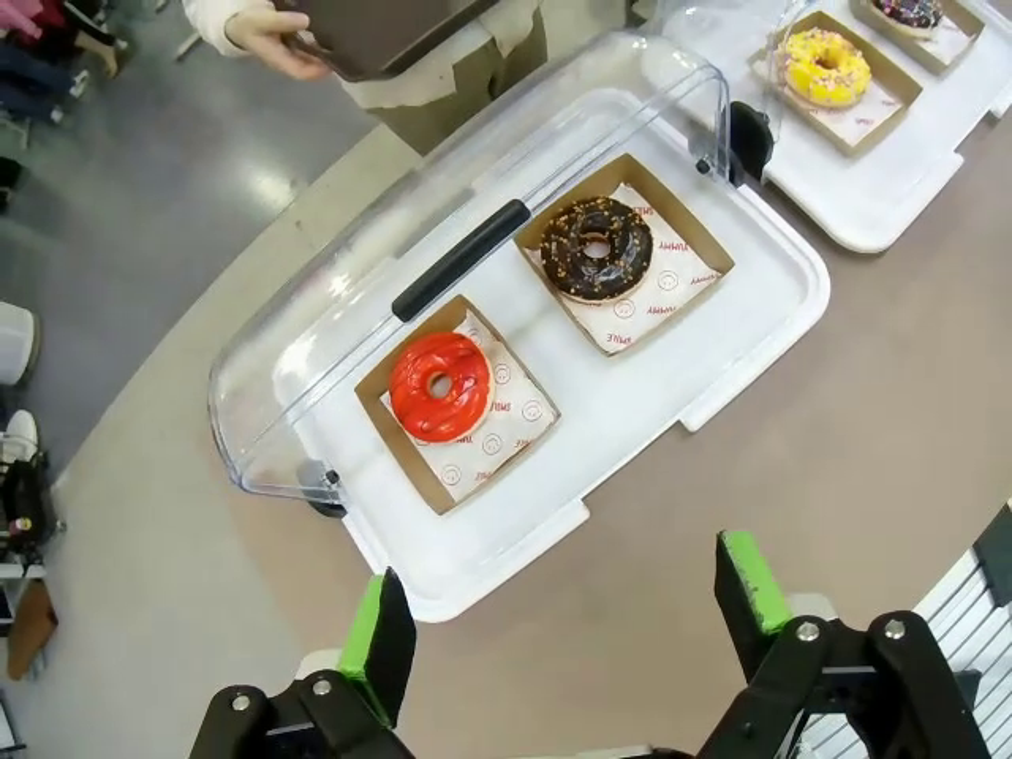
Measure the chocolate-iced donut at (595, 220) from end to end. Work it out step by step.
Physical span ≈ 9.0 cm
Edge pixels: (543, 262), (651, 235)
Span in the image = √((651 - 543)² + (262 - 235)²) = 111 px
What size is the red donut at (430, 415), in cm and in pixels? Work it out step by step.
Physical span ≈ 8.7 cm
Edge pixels: (440, 334), (440, 441)
Span in the image = 441 - 334 = 107 px
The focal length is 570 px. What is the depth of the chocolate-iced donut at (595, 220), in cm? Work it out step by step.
Distance from the camera = focal length · physical span / span in the image = 570 · 9.0 / 111 = 46.2 cm
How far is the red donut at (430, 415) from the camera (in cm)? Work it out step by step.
Distance from the camera = focal length · physical span / span in the image = 570 · 8.7 / 107 = 46.3 cm
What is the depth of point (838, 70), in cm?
41.8
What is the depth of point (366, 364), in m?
0.490
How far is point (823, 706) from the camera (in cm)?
8.6
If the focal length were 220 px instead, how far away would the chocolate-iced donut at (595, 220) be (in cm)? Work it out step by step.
Distance from the camera = focal length · physical span / span in the image = 220 · 9.0 / 111 = 17.8 cm
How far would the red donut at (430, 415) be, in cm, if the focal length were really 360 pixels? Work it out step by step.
Distance from the camera = focal length · physical span / span in the image = 360 · 8.7 / 107 = 29.3 cm
